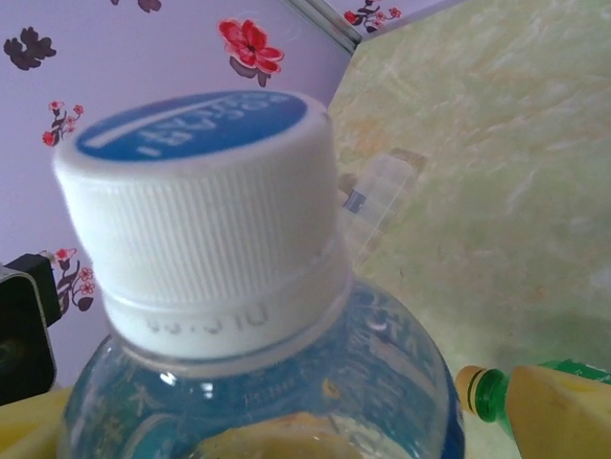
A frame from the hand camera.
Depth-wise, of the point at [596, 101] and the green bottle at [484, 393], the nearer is the green bottle at [484, 393].
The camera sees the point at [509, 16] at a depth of 419 mm.
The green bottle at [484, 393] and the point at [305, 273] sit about 224 mm from each other.
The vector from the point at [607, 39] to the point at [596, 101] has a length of 60 mm.
